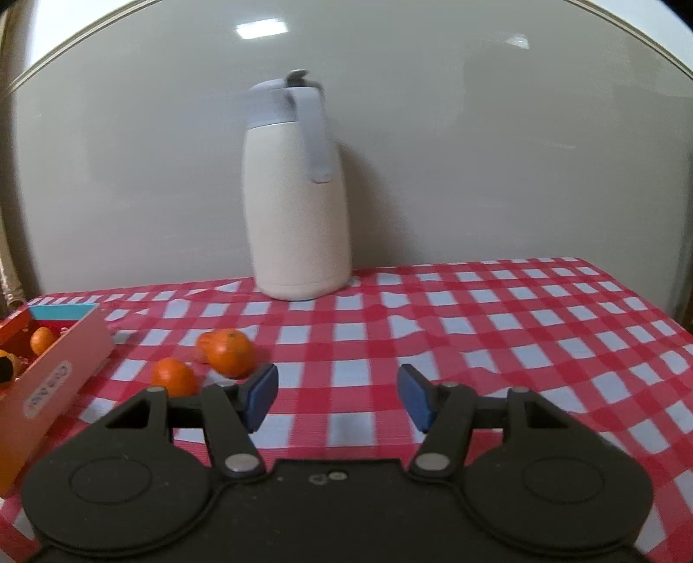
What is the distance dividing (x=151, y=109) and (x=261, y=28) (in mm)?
218

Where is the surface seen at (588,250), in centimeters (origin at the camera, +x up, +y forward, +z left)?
(8.5, 48.4, -48.3)

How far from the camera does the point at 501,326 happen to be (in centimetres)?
29.5

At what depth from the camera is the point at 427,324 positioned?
0.312 meters

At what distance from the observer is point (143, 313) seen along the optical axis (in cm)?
37.7

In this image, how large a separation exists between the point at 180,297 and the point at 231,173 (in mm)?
199

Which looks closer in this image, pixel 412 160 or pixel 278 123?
pixel 278 123

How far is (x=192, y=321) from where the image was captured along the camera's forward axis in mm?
355

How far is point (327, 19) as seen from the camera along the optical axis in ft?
1.148

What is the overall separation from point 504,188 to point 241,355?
454 millimetres

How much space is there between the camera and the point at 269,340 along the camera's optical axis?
0.310 m

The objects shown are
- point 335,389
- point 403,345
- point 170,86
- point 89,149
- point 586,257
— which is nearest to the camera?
point 335,389

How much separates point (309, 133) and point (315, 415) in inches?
9.50

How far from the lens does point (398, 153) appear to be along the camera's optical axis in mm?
437

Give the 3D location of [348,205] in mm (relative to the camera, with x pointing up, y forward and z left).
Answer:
(130, 469, -15)

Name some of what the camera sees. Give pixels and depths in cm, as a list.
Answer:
- red-and-white checked tablecloth (477, 329): 29.7 cm

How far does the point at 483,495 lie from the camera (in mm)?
45

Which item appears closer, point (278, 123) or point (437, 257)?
point (278, 123)
